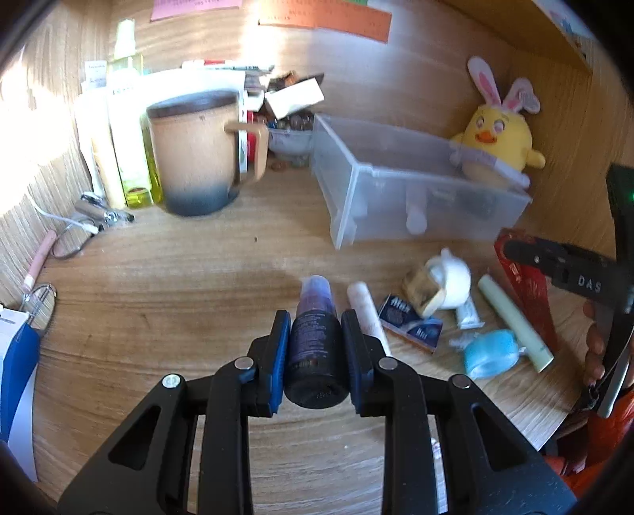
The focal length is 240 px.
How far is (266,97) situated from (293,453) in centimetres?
35.4

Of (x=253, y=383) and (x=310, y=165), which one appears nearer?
(x=253, y=383)

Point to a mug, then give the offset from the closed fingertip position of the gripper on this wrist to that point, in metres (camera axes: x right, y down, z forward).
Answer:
(193, 154), offset (-0.101, -0.119, 0.040)

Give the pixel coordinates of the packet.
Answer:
[530,292]

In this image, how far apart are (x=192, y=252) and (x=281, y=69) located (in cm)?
30.9

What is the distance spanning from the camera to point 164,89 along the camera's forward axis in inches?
6.65

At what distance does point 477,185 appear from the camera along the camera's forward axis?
0.187m

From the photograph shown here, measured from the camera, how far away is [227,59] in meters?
0.260

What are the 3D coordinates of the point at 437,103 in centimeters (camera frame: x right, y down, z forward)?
(23.5, -29.8, 36.5)

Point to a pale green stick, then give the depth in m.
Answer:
[516,321], 0.146 m

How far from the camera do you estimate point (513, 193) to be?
20.2cm

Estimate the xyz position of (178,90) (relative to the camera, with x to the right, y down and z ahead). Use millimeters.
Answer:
(-142, -171, 177)

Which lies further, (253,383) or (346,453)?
(346,453)

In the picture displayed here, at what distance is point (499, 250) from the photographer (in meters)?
0.175

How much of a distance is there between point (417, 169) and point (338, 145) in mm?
210

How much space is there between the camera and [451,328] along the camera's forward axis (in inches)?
6.36

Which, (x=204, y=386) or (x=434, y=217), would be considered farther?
(x=434, y=217)

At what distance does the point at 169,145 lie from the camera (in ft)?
0.519

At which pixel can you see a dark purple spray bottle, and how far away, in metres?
(312, 348), 0.086 metres

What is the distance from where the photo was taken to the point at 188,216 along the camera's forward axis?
8.50 inches

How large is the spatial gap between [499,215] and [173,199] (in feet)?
1.150
